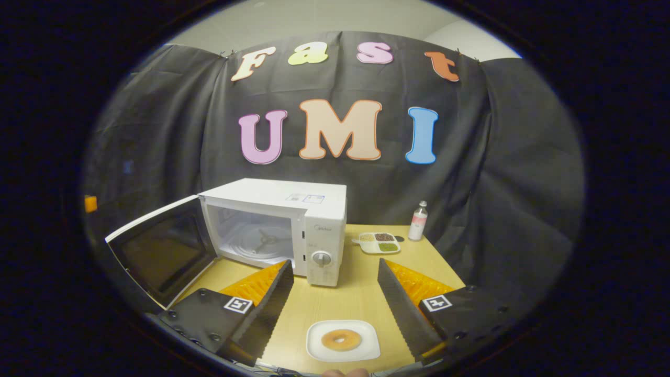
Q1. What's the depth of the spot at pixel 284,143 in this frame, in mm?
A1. Maybe 739 mm.

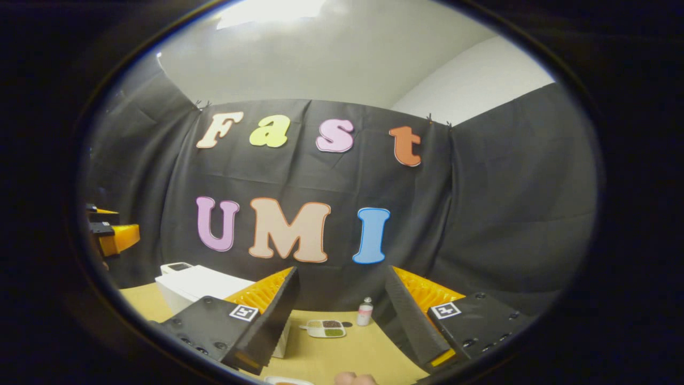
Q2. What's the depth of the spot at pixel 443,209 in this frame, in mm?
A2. Maybe 871 mm.

